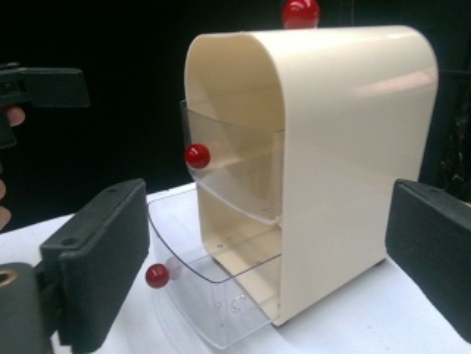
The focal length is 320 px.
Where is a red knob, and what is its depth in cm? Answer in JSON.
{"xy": [295, 21], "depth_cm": 22.5}
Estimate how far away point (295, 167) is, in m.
0.186
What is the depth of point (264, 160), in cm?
18.7
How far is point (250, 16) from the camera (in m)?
1.193
